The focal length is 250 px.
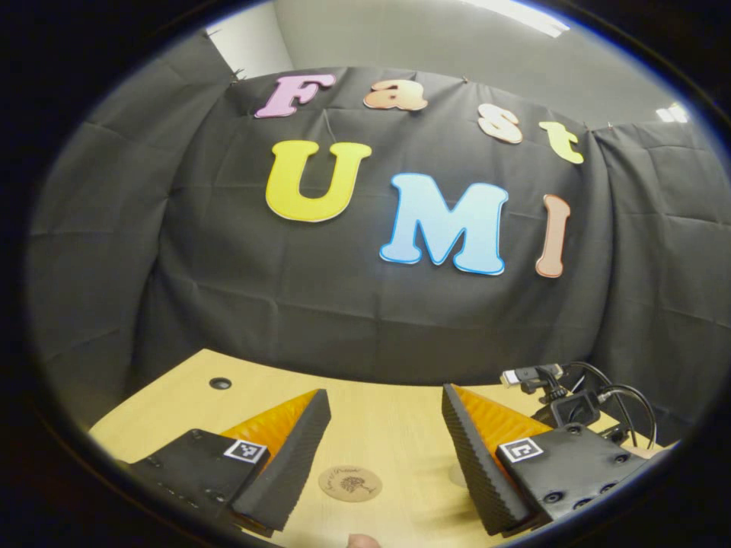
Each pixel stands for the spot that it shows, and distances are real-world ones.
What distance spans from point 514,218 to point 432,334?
0.563 m

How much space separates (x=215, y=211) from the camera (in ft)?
2.506

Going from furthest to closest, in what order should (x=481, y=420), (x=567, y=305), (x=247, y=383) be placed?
(x=567, y=305)
(x=247, y=383)
(x=481, y=420)

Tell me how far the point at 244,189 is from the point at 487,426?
37.56 inches

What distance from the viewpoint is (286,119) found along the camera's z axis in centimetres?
77.3

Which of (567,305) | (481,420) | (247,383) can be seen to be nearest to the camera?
(481,420)

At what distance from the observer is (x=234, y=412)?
36.8 cm

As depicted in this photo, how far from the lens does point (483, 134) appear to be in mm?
763

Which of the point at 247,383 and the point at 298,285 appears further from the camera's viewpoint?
the point at 298,285

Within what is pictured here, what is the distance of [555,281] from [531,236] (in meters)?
0.230

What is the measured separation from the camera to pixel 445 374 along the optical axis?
74.4 centimetres

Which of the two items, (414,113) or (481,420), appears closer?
(481,420)

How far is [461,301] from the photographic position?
0.747 m

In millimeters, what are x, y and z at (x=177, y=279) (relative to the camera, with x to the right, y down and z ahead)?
(-753, 18, 760)

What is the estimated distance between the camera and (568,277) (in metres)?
0.739

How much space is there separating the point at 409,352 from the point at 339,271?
1.220 feet

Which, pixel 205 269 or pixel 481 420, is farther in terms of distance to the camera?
pixel 205 269

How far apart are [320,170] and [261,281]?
0.475 metres

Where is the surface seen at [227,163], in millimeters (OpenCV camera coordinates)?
(-564, -502, 769)

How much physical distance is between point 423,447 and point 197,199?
1141mm

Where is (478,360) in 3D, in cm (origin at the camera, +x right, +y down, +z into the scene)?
(39.3, 34.6, 74.2)

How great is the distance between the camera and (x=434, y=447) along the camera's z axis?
1.127ft

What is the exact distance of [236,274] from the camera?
29.95 inches
